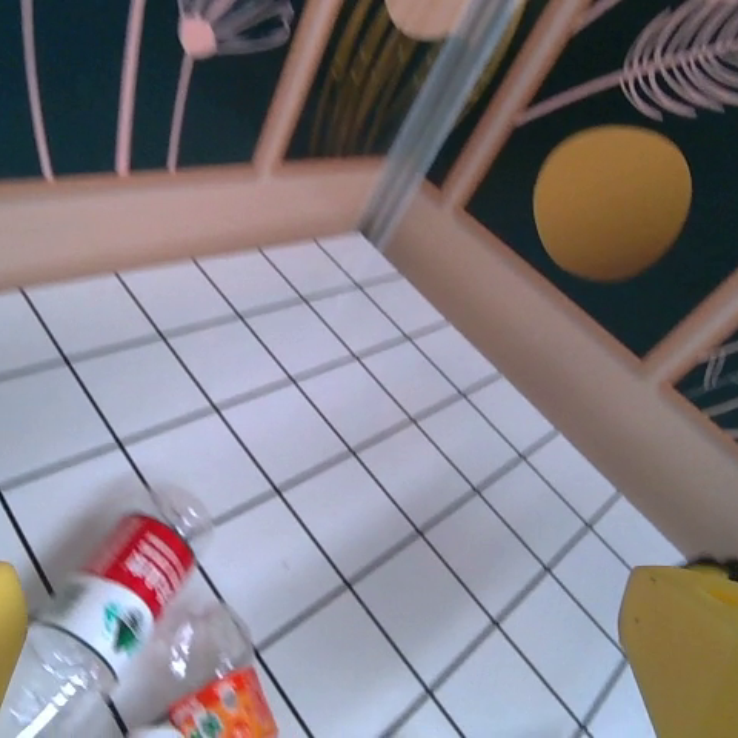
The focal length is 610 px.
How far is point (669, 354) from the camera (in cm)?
70.8
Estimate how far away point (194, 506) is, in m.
0.498
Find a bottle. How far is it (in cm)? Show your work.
Position in the image: (103, 614)
Opposite edges: (57, 591), (137, 649)
Apparent size = √((137 − 57)² + (649 − 591)²) = 99 px
Actual size ≈ 5.9 cm
Depth = focal length × actual size ÷ apparent size = 610 × 5.9 ÷ 99 = 36.4 cm
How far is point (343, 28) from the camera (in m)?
0.626
